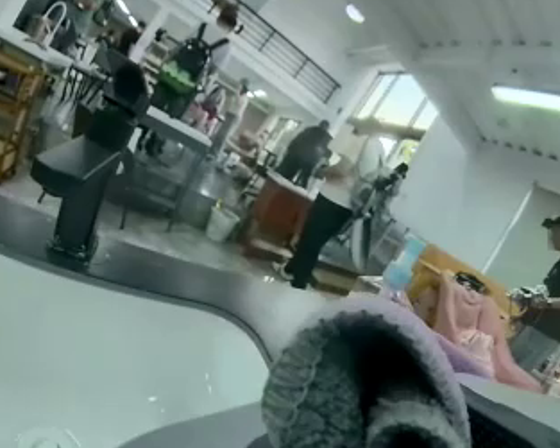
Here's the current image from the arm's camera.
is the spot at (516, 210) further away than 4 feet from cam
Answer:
Yes.
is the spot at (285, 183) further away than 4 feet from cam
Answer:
Yes.
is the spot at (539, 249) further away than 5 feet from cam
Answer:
Yes.
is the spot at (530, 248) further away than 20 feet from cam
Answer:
No.
